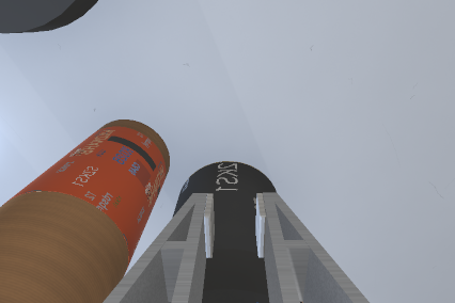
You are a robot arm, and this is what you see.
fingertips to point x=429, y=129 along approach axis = 9.6 centimetres
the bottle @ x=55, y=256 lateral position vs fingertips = 5.0 centimetres to the left
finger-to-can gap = 2.5 centimetres
